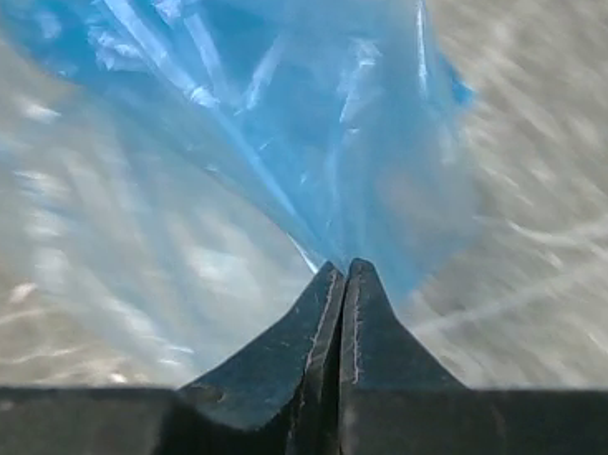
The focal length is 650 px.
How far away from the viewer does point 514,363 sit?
0.363 metres

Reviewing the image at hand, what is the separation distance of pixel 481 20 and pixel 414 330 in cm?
18.8

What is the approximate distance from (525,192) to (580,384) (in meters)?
0.111

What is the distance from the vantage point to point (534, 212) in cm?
36.3

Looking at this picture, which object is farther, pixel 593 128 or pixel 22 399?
pixel 593 128

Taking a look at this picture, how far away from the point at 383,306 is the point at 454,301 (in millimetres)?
273

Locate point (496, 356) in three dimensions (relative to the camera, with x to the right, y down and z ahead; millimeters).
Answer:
(109, 73, 366)

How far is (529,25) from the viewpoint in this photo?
367 millimetres

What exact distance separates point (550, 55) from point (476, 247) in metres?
0.120

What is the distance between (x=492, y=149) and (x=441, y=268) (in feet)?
0.249

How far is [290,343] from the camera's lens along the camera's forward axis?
0.096m

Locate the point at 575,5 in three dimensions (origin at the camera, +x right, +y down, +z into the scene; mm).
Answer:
(158, -130, 360)

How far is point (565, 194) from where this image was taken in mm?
358

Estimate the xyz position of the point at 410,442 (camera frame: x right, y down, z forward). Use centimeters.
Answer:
(0.5, 1.1, 3.2)

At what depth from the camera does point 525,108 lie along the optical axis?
0.366 metres

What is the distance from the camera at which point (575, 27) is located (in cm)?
35.9

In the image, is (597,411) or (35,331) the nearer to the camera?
(597,411)

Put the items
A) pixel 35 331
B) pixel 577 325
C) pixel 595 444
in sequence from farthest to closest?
pixel 35 331 > pixel 577 325 > pixel 595 444

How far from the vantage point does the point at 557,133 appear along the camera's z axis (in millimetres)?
360

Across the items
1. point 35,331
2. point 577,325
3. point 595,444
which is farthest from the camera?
point 35,331

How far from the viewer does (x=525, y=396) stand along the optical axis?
33 mm

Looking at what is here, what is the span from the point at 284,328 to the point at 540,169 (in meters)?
0.298
